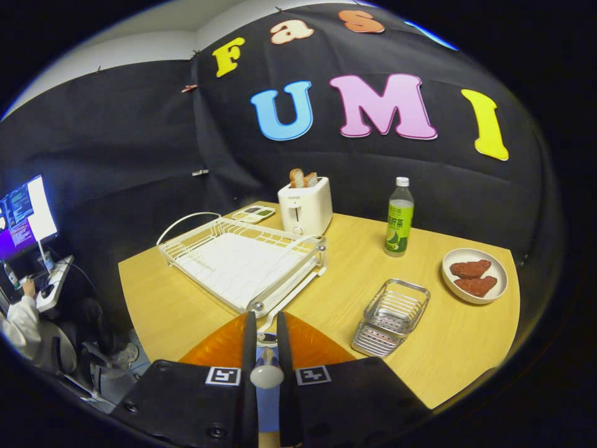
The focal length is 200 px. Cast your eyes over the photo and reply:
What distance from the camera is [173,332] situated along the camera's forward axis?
28.0 centimetres

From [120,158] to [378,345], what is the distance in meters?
1.203

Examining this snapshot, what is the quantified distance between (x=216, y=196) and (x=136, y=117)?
75.0 cm

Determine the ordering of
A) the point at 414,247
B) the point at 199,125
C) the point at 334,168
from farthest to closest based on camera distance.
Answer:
the point at 199,125
the point at 334,168
the point at 414,247

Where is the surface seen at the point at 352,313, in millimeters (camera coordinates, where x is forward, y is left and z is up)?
(326, -104, -181)

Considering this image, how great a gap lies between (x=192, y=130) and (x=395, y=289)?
4.123ft

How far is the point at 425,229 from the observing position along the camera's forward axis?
64.9 centimetres

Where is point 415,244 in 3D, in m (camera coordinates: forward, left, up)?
(0.507, -0.335, -0.062)

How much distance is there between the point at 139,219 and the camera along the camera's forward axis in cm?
81.8

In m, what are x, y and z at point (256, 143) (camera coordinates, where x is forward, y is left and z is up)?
(0.892, 0.188, 0.446)

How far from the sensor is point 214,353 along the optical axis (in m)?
0.075

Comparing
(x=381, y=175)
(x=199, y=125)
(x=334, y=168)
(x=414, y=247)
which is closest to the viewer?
(x=414, y=247)

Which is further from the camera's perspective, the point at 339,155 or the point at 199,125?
the point at 199,125

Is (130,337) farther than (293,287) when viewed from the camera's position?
Yes

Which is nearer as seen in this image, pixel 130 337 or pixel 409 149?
pixel 409 149

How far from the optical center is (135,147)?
2.325 ft

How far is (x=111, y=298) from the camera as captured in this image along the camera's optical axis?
2.271 feet

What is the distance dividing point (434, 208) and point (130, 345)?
179.4 cm

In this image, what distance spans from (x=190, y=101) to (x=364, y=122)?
3.252 ft

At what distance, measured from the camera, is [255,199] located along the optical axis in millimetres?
1076

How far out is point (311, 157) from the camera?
78.3 cm

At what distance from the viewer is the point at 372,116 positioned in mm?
577

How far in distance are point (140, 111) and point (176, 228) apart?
80.3 centimetres
